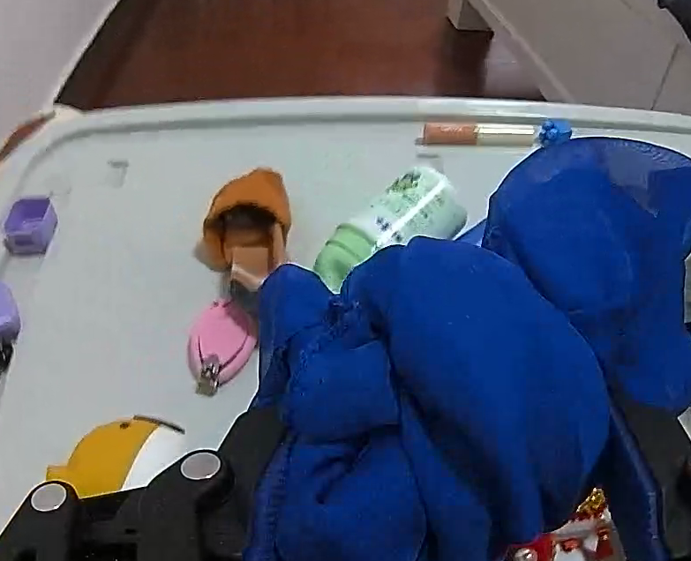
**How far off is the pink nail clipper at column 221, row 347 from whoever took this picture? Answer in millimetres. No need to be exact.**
About 261 millimetres.

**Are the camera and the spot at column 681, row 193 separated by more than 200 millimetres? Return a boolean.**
False

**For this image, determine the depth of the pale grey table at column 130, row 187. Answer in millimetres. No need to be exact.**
About 348 millimetres.

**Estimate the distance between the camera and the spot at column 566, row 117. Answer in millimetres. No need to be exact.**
About 403 millimetres.

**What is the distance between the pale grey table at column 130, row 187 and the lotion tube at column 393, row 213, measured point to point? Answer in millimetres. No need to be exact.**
About 190 millimetres.

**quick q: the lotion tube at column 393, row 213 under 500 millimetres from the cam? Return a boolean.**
True

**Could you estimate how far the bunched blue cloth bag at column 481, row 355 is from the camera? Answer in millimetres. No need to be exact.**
About 84 millimetres.

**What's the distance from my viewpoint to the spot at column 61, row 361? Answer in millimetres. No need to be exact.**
About 260 millimetres.

